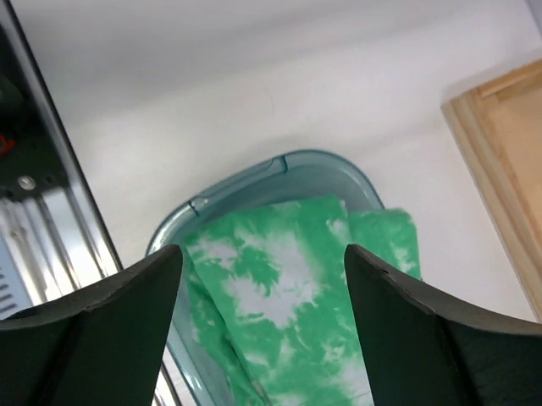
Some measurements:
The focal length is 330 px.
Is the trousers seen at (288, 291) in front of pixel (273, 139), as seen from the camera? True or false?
true

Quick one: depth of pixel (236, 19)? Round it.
around 42 centimeters

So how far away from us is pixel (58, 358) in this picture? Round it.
around 6 centimeters

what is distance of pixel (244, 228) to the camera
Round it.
around 33 centimeters

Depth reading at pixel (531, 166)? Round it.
around 49 centimeters

